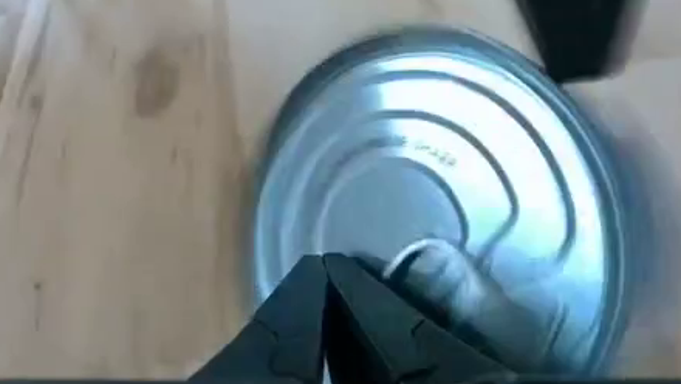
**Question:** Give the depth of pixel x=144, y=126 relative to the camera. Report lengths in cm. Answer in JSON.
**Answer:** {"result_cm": 16.0}

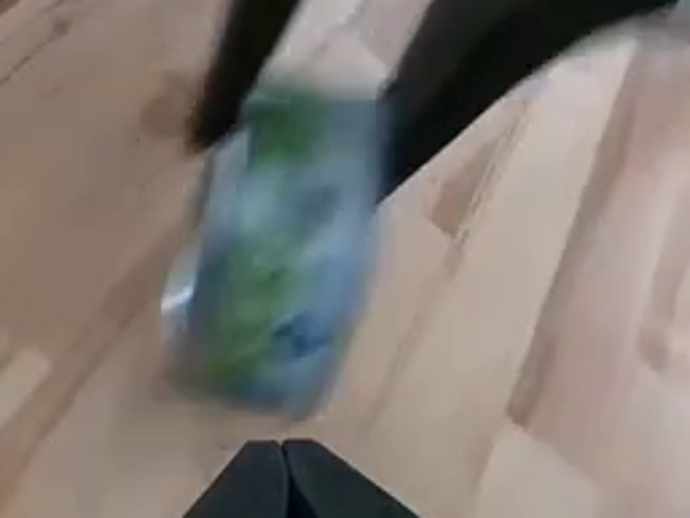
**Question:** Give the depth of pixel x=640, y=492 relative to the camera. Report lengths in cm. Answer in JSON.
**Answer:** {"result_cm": 32.8}

